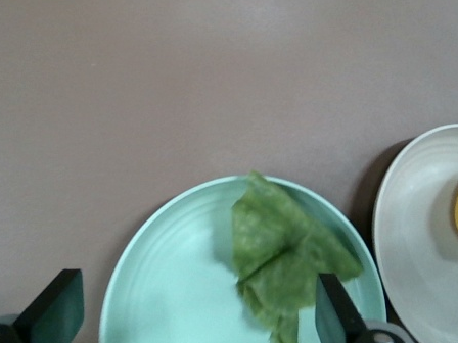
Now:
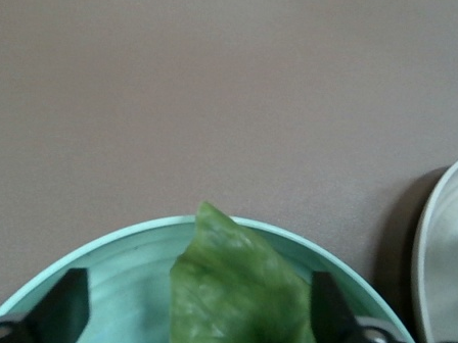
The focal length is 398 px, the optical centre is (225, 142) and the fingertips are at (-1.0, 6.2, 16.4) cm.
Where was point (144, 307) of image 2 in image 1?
[213, 225]
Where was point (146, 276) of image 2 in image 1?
[213, 208]
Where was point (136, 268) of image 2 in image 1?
[207, 204]
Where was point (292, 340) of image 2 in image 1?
[297, 245]
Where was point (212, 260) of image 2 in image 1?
[255, 203]
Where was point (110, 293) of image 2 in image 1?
[193, 218]
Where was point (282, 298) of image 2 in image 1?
[293, 223]
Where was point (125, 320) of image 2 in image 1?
[202, 232]
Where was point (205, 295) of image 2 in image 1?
[250, 221]
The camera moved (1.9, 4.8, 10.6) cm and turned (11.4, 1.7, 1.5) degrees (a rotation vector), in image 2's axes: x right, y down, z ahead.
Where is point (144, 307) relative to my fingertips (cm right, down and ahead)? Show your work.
Match in image 1: (213, 225)
Lens distortion: small
Corrected for the turn = (213, 225) rotated by (-11.4, -1.7, -1.5) degrees = (203, 313)
Shift in x = 203 − 144 = 59 px
Pixels from centre = 203 − 225 = -22 px
Depth = (focal length × move right − pixels from centre × move ahead) ÷ shift = (398 × 1.9 − (-22) × 10.6) ÷ 59 = (756.2 − (-233.2)) ÷ 59 = 989.4 ÷ 59 = 16.8 cm
Right of the camera = (x − centre x) × depth ÷ focal length = (144 − 225) × 16.8 ÷ 398 = -3.4 cm
Down from the camera = (y − centre y) × depth ÷ focal length = (307 − 142) × 16.8 ÷ 398 = 7.0 cm
Offset = (right, down, depth) − fingertips = (-3.4, 7.0, 16.8) − (-1.0, 6.2, 16.4) = (-2.4, 0.8, 0.4) cm
If I closed now, would that point be between the fingertips? maybe
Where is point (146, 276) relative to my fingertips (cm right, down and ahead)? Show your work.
Match in image 1: (213, 208)
Lens distortion: small
Corrected for the turn = (213, 208) rotated by (-11.4, -1.7, -1.5) degrees = (203, 294)
Shift in x = 203 − 146 = 57 px
Pixels from centre = 203 − 225 = -22 px
Depth = (focal length × move right − pixels from centre × move ahead) ÷ shift = (398 × 1.9 − (-22) × 10.6) ÷ 57 = (756.2 − (-233.2)) ÷ 57 = 989.4 ÷ 57 = 17.4 cm
Right of the camera = (x − centre x) × depth ÷ focal length = (146 − 225) × 17.4 ÷ 398 = -3.5 cm
Down from the camera = (y − centre y) × depth ÷ focal length = (276 − 142) × 17.4 ÷ 398 = 5.9 cm
Offset = (right, down, depth) − fingertips = (-3.5, 5.9, 17.4) − (-1.0, 6.2, 16.4) = (-2.5, -0.3, 1.0) cm
If I closed now, would that point be between the fingertips? maybe
